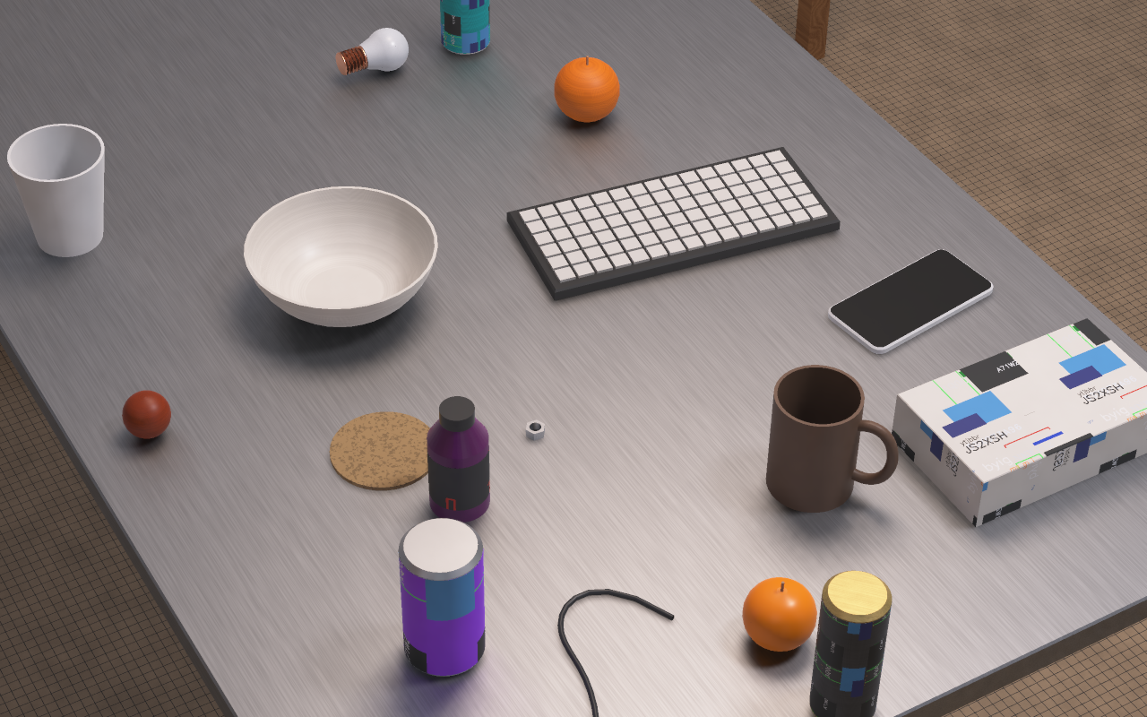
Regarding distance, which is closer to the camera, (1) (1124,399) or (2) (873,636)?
(2) (873,636)

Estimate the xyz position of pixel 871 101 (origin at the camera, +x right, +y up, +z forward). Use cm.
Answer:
(50.8, 43.8, 403.3)

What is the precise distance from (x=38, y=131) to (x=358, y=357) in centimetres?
39.2

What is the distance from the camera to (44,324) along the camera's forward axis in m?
2.21

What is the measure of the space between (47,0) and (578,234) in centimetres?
72.4

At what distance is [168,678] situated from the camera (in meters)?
3.07

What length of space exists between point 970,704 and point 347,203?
122.0 cm

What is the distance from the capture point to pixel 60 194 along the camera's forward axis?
2224 millimetres

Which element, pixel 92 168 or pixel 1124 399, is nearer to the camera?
pixel 1124 399

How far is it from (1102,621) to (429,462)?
57.6 centimetres

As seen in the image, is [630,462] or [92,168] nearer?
[630,462]

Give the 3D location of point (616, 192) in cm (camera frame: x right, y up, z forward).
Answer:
(4.3, 16.5, 234.5)

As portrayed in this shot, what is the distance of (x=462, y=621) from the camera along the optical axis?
6.105 ft

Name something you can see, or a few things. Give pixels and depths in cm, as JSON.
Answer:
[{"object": "nut", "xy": [533, 427], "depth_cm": 211.5}, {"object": "box", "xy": [1026, 421], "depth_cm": 205.1}]

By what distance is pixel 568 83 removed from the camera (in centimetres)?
242.1

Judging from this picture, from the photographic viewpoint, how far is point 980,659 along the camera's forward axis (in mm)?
1923

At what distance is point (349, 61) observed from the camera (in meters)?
2.49

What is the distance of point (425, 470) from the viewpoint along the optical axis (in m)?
2.07
